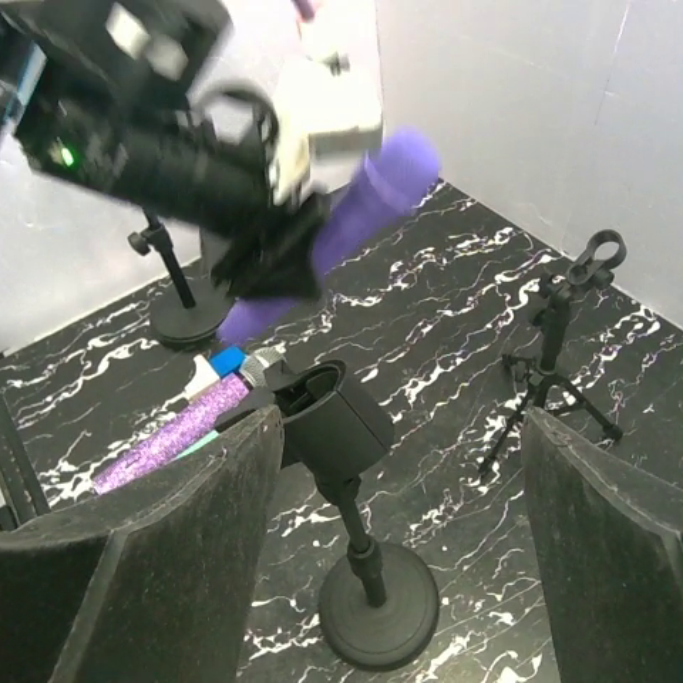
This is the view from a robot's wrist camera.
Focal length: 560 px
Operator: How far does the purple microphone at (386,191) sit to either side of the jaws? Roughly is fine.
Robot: 1 centimetre to the left
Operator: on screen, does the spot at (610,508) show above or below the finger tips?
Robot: Below
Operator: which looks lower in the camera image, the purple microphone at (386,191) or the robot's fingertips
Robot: The robot's fingertips
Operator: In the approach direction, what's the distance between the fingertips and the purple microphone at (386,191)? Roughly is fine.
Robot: Around 22 centimetres
